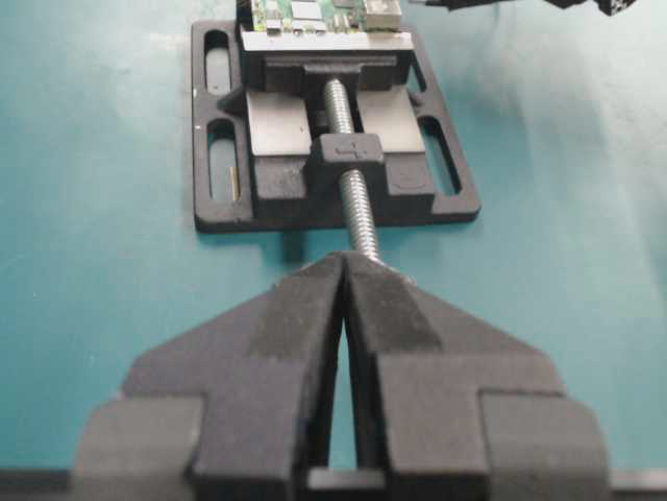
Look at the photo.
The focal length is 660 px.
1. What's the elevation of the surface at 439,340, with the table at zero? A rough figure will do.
It's 222 mm up.
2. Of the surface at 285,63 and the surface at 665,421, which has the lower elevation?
The surface at 665,421 is lower.
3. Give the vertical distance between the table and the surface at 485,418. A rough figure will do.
Its height is 230 mm.
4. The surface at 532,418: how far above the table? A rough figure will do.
Its height is 231 mm.
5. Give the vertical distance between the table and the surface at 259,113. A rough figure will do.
Its height is 30 mm.
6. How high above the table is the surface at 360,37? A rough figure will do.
It's 57 mm up.
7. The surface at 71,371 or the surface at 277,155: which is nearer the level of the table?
It's the surface at 71,371.
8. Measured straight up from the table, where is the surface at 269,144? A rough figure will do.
It's 30 mm up.
